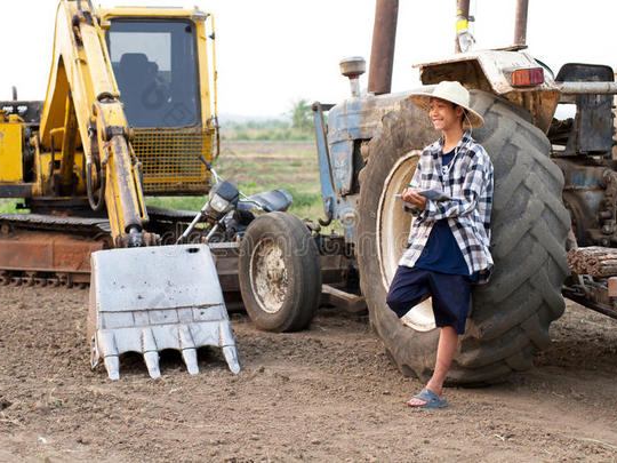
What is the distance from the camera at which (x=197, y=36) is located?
960 cm

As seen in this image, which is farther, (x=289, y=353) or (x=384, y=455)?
(x=289, y=353)

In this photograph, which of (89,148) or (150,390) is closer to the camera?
(150,390)

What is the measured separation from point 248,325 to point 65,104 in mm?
3209

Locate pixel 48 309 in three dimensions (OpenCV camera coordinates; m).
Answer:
(-2.30, 0.69, 7.82)

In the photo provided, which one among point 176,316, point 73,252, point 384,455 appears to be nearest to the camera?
point 384,455

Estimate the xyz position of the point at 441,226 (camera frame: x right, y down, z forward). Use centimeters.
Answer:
(64, -2, 427)

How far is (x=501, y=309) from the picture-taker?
166 inches

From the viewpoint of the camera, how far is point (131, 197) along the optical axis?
247 inches

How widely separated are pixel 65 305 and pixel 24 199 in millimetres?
2408

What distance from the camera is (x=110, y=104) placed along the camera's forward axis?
6706 millimetres

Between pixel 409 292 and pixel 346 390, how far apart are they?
30.3 inches

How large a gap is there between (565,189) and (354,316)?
8.85 ft

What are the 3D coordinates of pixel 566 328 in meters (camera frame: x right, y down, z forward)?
(1.92, 0.72, 6.67)

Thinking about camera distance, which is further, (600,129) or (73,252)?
(73,252)

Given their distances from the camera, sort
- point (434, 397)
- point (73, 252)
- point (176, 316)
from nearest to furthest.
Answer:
point (434, 397), point (176, 316), point (73, 252)

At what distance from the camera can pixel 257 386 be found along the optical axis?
4.87 m

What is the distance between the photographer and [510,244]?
13.7 feet

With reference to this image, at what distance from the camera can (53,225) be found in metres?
9.58

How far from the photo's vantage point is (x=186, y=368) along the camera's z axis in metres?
5.23

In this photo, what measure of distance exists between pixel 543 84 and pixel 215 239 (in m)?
4.15

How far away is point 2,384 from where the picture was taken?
188 inches

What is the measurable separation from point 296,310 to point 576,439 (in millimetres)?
2827
